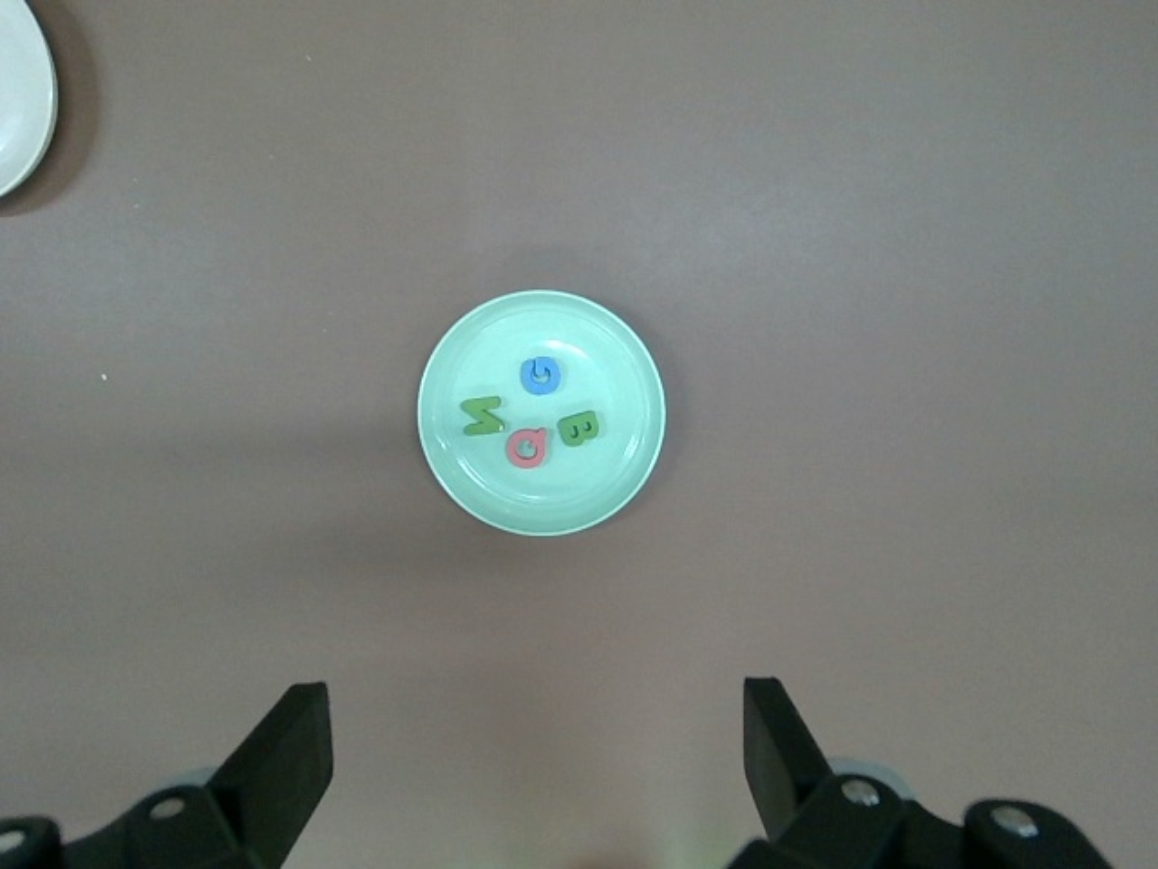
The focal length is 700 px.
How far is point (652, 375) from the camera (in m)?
0.563
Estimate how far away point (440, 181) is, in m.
0.558
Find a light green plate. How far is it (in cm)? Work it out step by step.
Pixel: (540, 393)
Edge pixels: (418, 412), (664, 412)
Apparent size = 664 - 418 = 246 px
Physical size ≈ 19.9 cm
Depth = focal length · physical size / apparent size = 700 · 19.9 / 246 = 56.6 cm
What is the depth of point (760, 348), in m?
0.576
